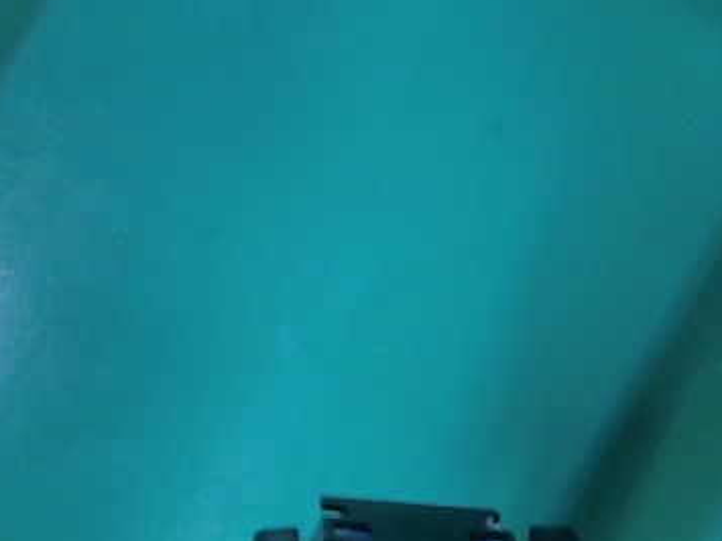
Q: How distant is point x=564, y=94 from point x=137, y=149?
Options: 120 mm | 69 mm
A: 120 mm
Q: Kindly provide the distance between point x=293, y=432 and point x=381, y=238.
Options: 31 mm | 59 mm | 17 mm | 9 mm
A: 59 mm
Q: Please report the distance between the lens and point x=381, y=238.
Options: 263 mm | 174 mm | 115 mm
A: 263 mm
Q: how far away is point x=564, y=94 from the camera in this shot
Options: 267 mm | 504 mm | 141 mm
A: 267 mm
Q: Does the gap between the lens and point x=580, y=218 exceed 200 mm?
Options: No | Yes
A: Yes
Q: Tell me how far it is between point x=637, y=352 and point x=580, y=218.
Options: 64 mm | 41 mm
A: 41 mm
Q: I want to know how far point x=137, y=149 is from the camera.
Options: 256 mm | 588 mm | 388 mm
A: 256 mm
